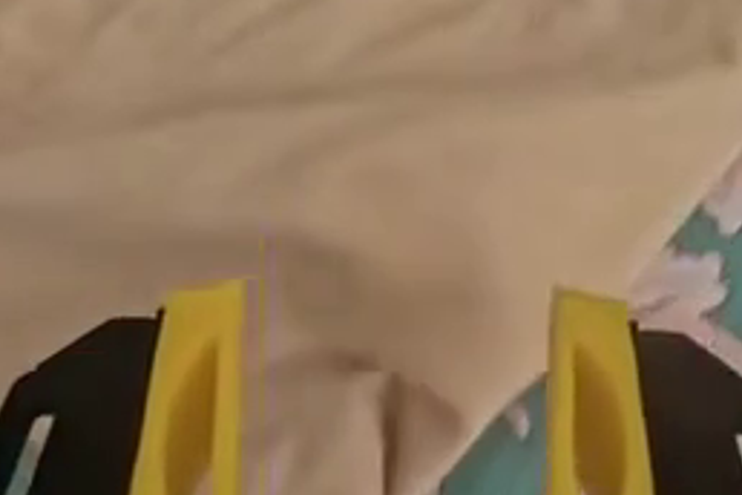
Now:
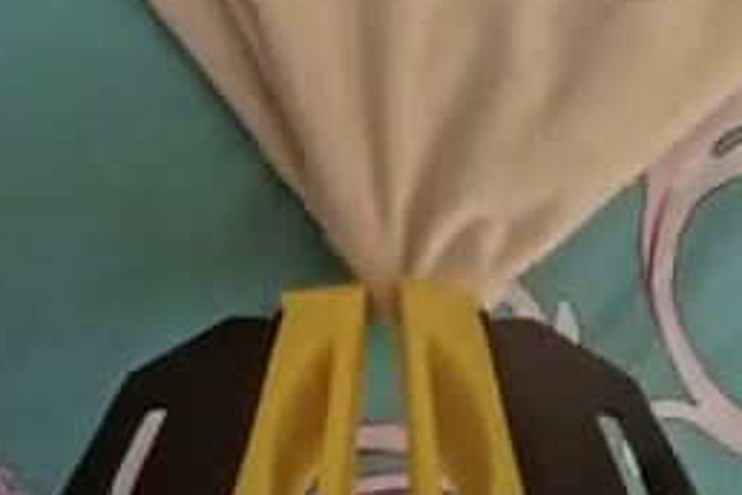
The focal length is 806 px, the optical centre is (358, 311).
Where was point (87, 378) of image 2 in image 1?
out of view
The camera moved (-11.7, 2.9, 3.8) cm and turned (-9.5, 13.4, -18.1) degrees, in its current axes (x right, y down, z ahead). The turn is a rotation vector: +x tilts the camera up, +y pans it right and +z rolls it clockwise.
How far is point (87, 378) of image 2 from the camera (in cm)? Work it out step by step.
In image 1: out of view, so can't triangulate
Estimated depth: about 18.4 cm
